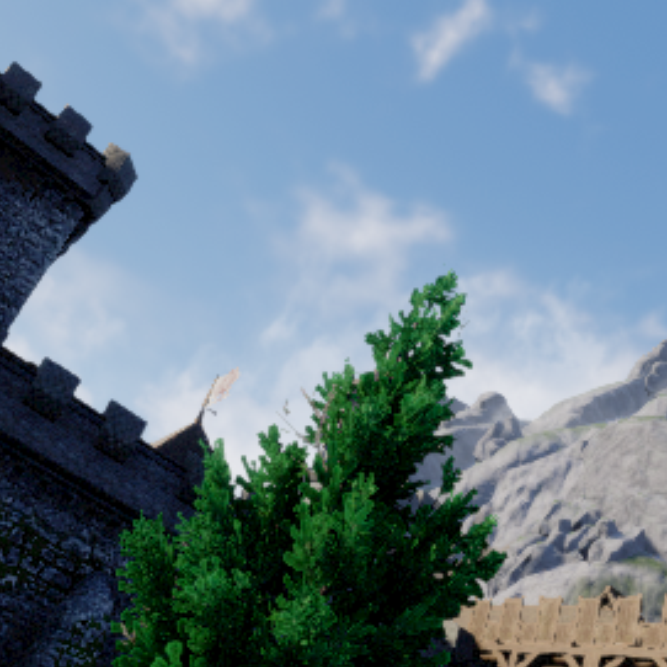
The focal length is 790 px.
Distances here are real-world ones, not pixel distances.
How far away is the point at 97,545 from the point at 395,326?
2463cm

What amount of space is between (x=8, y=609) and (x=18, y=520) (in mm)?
2986

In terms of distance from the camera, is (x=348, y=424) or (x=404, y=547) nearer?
(x=404, y=547)

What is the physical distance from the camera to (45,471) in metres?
27.3

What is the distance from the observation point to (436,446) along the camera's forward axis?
21.4ft

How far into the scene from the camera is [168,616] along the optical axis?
4.41 metres

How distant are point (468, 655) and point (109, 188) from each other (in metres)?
27.3

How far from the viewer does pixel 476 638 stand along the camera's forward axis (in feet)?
123

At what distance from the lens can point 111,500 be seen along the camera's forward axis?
28.5 m

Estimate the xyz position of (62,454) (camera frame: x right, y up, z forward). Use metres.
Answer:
(-9.88, -4.46, 27.76)

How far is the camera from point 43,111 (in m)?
33.4

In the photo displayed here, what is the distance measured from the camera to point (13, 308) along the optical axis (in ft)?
100

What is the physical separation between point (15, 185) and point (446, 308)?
29450mm

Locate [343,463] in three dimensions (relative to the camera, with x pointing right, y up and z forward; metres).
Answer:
(0.05, -1.03, 6.00)

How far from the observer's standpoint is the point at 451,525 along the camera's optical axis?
5.70m

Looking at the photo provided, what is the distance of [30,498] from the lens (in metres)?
27.1

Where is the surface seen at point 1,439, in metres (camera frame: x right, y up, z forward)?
(-11.64, -3.77, 26.62)

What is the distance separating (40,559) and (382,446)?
24457 millimetres

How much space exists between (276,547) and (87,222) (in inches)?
1230
